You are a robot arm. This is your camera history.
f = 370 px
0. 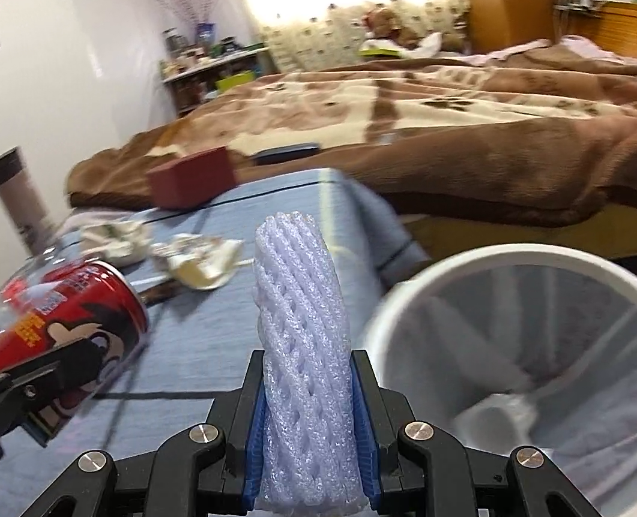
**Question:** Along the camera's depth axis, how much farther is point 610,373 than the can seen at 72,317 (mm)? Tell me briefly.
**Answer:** 97 mm farther.

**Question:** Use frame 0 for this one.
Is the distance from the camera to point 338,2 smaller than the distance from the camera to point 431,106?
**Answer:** no

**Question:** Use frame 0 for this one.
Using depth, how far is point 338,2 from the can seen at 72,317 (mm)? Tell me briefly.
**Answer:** Around 2729 mm, point to point.

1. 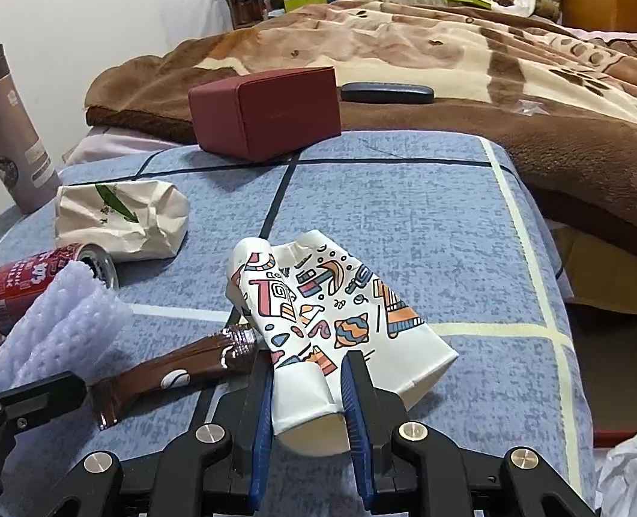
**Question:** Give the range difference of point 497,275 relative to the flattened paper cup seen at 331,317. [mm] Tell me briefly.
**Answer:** by 45 mm

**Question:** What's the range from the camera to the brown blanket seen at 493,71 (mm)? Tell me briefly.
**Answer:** Depth: 598 mm.

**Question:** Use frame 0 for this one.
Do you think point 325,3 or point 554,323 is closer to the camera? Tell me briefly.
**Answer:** Point 554,323 is in front.

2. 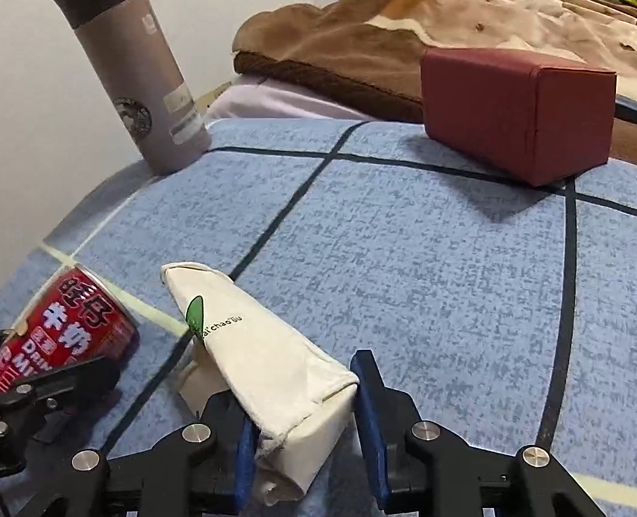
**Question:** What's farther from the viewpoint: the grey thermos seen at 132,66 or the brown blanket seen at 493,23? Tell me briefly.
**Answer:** The brown blanket is further away.

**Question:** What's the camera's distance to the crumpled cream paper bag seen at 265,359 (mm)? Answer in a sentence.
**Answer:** The camera is 97 mm from the crumpled cream paper bag seen at 265,359.

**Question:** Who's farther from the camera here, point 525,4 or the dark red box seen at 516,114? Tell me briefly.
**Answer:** Looks like point 525,4.

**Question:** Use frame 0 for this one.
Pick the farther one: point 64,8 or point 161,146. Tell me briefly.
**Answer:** Point 64,8 is further away.

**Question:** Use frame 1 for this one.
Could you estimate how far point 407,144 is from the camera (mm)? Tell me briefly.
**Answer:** Maybe 291 mm.

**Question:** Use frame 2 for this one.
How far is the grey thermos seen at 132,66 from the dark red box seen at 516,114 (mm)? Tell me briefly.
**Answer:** Close to 271 mm.

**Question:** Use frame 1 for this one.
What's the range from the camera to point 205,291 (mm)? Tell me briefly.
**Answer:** Looks like 204 mm.

